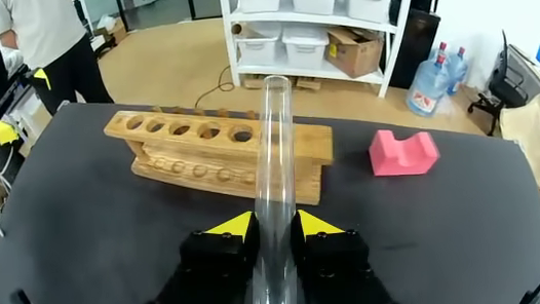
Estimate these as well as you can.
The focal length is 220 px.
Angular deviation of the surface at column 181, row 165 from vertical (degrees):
80 deg
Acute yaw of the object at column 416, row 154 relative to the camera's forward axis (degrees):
80 deg
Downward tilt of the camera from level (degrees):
53 deg
